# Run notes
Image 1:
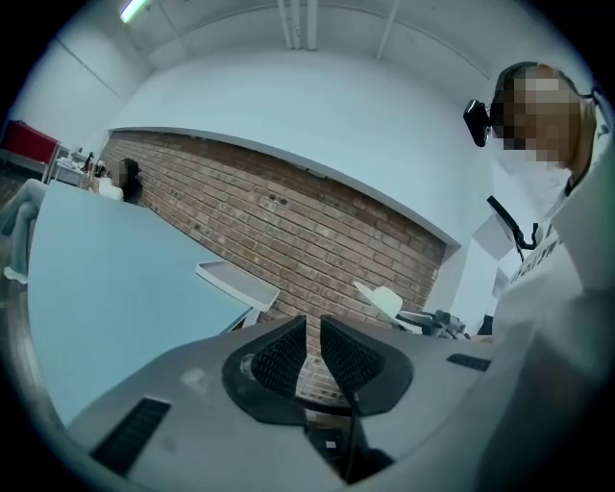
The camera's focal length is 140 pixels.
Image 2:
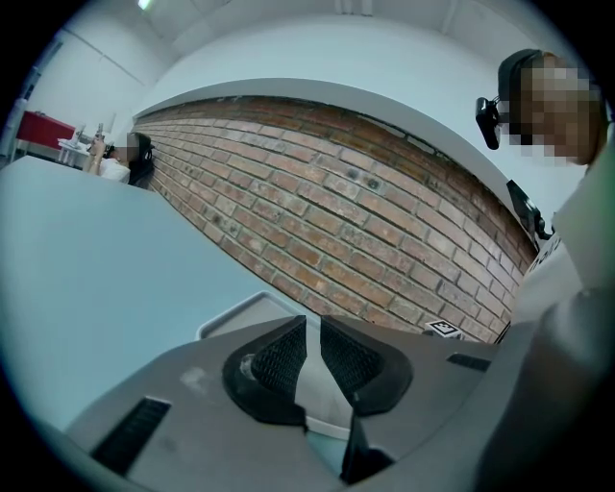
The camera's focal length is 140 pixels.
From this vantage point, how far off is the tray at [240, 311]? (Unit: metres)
0.244
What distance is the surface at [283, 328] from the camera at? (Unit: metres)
0.087
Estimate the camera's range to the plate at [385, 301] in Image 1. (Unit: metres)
0.244
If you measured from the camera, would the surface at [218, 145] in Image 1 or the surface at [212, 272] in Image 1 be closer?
surface at [212, 272] in Image 1
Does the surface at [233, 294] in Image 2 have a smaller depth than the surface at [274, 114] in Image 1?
Yes
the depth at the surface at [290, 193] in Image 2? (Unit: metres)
0.463
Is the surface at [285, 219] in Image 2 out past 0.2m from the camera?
Yes
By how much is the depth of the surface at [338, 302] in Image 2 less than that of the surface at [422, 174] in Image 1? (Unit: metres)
0.232
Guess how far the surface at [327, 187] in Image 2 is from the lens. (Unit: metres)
0.441
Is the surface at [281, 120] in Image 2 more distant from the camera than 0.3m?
Yes
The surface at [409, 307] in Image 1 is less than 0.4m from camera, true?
No
